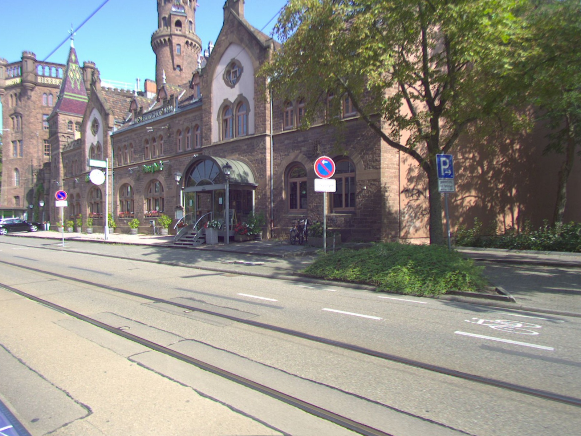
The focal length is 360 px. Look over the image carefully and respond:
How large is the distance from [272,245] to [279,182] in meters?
3.46

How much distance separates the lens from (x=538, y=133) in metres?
19.7

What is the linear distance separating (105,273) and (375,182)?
1060 centimetres

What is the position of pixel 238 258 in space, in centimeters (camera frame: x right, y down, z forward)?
(-199, 150, 1355)

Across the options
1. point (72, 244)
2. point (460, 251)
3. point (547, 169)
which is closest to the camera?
point (460, 251)

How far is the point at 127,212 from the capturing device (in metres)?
28.1

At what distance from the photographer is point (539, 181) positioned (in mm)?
19664

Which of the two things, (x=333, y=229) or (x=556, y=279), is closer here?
(x=556, y=279)

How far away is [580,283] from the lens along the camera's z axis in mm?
8648

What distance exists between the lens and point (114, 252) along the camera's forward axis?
687 inches

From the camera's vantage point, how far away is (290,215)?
1801 cm

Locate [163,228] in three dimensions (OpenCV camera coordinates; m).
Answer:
(-8.50, 0.67, 23.62)

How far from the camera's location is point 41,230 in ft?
128

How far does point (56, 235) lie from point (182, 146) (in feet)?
56.9

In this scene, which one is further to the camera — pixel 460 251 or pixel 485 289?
pixel 460 251

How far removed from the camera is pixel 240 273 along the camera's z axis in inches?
421

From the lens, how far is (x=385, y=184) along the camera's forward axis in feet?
49.9

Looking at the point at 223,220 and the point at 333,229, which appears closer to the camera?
the point at 333,229

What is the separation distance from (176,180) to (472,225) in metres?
17.3

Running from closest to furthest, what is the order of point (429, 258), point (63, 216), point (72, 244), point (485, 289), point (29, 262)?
point (485, 289) < point (429, 258) < point (29, 262) < point (72, 244) < point (63, 216)

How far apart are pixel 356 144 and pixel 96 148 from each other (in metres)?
24.2

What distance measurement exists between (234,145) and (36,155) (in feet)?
137

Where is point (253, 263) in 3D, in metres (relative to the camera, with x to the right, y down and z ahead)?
(-1.30, 1.52, 12.45)
